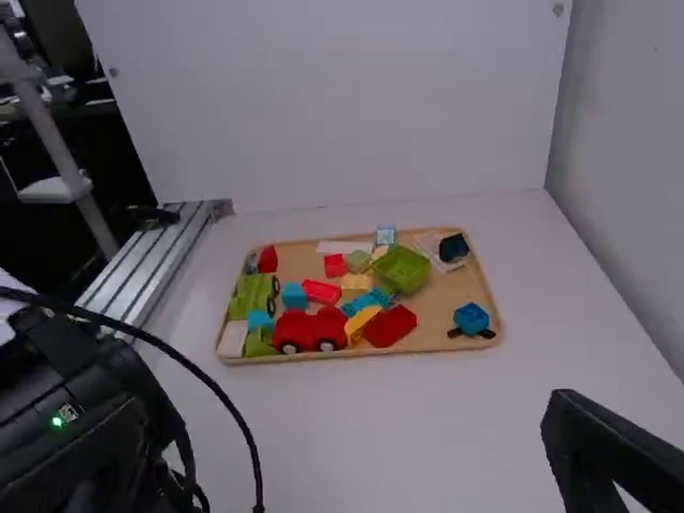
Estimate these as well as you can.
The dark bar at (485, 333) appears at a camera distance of 52.2 centimetres.
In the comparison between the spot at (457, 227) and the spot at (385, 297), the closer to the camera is the spot at (385, 297).
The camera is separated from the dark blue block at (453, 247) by 60.8 centimetres.
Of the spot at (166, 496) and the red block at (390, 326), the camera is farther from the red block at (390, 326).
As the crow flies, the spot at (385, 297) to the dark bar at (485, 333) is 13.8 centimetres.
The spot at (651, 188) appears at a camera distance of 51.2 centimetres.
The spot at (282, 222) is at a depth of 82.7 centimetres.
